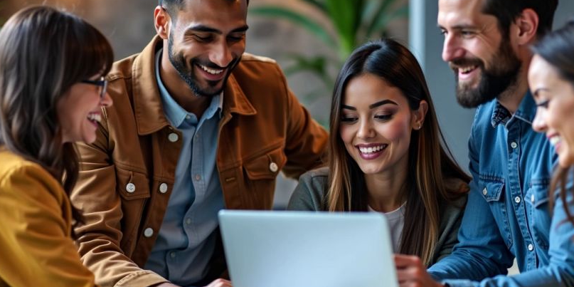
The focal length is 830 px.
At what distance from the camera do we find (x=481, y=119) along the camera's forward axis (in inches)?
82.8

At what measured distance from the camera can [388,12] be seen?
18.7 ft

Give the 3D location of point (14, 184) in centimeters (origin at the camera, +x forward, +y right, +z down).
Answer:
(153, -50, 8)

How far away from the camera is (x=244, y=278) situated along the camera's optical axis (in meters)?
1.50

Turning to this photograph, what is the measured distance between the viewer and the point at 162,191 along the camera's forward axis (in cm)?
228

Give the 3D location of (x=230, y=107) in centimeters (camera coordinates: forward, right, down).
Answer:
(238, -16, -10)

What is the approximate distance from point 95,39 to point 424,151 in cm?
99

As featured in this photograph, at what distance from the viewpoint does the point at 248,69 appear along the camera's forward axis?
2549 millimetres

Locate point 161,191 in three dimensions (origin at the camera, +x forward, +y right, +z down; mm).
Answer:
(2284, -346, 134)

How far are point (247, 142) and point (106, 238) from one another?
528 mm

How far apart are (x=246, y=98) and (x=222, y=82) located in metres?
0.20

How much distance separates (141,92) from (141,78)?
0.05 meters

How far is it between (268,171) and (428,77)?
132 centimetres

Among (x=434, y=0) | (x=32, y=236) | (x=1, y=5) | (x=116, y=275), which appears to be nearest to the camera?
(x=32, y=236)

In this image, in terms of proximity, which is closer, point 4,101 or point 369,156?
point 4,101

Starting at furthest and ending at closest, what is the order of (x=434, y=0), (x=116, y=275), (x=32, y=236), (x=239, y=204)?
(x=434, y=0) > (x=239, y=204) > (x=116, y=275) > (x=32, y=236)

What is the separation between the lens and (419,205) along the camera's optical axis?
2228 mm

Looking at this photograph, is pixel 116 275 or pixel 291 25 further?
pixel 291 25

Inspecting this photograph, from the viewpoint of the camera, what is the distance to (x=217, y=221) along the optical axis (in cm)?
238

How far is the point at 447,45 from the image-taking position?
6.28ft

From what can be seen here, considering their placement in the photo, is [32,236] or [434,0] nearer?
[32,236]

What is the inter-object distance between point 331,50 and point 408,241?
3753 millimetres

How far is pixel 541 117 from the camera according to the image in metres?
1.49
